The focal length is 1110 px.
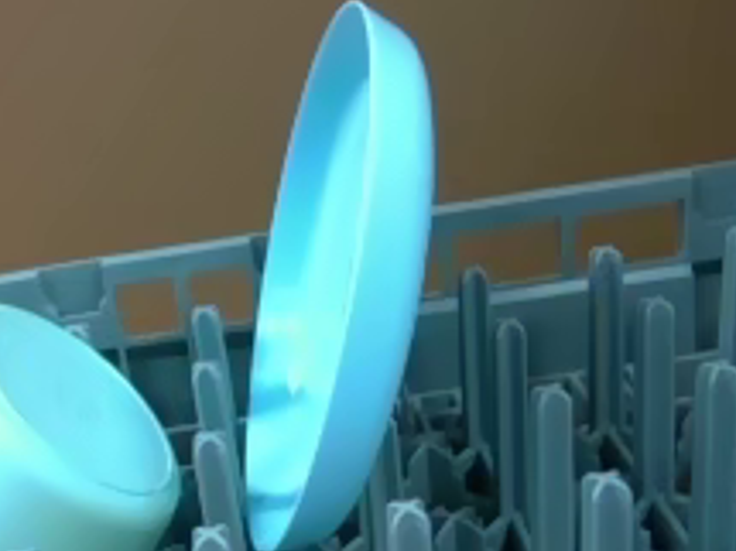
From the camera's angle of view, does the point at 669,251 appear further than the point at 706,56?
No

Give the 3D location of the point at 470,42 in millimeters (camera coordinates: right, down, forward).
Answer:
(49, -116, 591)

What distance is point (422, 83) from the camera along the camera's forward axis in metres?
0.33

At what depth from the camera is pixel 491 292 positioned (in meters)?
0.51

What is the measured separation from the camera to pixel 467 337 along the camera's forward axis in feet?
1.58

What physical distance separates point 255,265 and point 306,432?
6.17 inches

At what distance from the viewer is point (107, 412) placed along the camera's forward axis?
0.37 meters

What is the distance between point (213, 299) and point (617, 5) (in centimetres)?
25.9

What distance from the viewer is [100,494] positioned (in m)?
0.32

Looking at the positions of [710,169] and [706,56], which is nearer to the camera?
[710,169]

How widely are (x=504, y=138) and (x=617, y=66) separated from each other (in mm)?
65

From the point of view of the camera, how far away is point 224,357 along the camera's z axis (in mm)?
470

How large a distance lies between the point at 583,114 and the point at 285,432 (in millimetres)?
302

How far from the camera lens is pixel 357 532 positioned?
1.379ft

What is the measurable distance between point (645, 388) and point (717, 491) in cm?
5.8

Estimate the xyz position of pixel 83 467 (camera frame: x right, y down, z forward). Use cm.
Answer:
(-8.6, 5.8, 32.5)

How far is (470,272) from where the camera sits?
1.596 ft

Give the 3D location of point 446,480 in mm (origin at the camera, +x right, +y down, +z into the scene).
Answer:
(30, 82, 448)

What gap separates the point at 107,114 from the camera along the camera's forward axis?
22.78 inches

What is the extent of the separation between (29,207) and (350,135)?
0.25 m

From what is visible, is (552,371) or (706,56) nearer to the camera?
(552,371)
